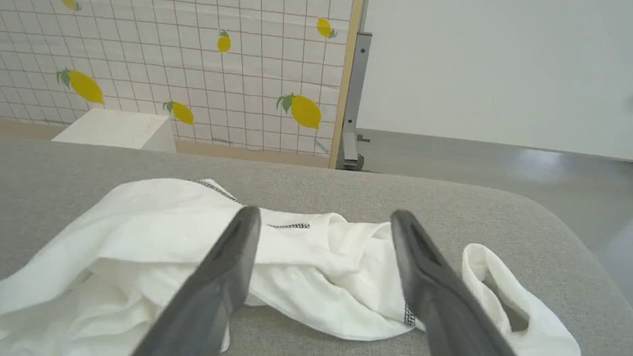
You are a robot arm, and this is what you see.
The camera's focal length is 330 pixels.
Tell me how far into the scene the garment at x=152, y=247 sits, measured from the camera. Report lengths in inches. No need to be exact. 8 in
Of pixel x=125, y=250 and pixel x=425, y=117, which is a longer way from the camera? pixel x=425, y=117
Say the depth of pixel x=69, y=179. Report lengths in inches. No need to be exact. 13 in
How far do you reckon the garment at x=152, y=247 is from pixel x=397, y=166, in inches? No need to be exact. 37 in
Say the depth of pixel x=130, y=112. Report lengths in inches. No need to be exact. 35 in
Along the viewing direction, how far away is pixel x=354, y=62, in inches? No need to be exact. 36 in
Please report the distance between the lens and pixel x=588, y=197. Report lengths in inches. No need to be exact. 40 in
